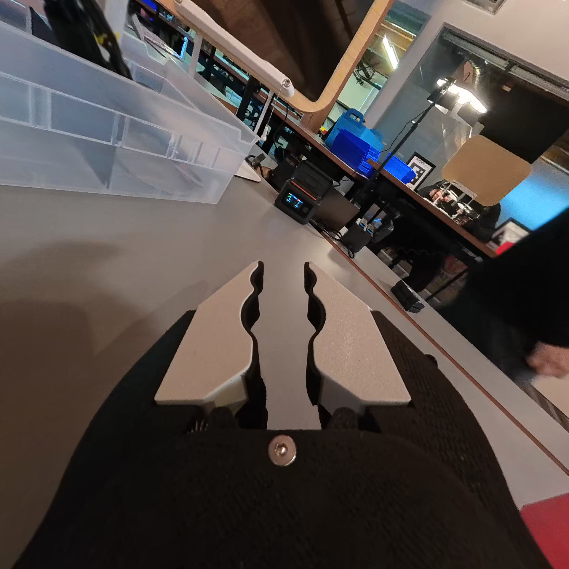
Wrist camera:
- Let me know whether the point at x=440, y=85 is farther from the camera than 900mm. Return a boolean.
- True
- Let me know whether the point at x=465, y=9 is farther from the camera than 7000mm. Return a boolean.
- False
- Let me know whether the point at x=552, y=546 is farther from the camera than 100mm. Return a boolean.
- True
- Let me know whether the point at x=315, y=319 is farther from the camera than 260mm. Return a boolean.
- False
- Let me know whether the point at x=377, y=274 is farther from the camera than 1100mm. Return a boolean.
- False
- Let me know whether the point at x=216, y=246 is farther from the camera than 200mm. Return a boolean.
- True
